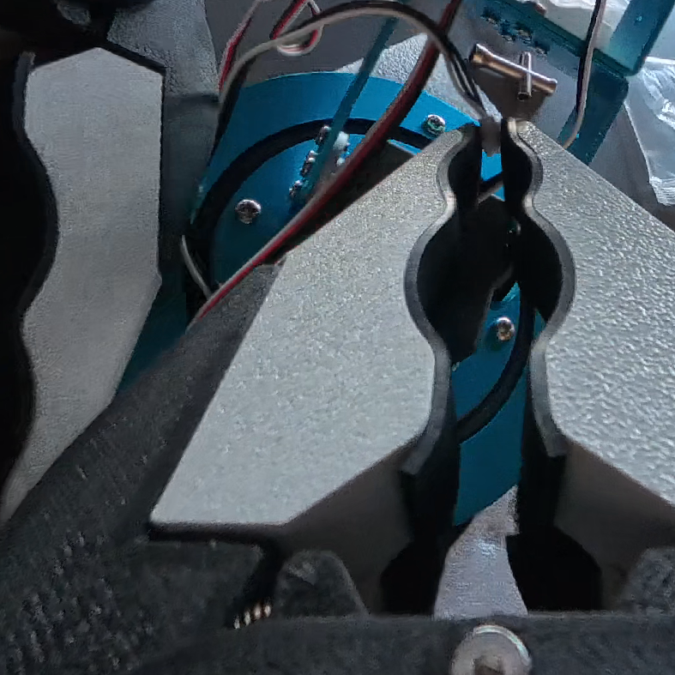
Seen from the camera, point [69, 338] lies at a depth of 120 millimetres.
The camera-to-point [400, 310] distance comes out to 89 millimetres.
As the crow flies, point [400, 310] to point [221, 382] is 22 millimetres.
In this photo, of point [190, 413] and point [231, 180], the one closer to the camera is point [190, 413].
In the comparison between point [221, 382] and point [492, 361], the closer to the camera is point [221, 382].
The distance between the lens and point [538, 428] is 74 millimetres.
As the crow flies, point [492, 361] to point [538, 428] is 108 millimetres.
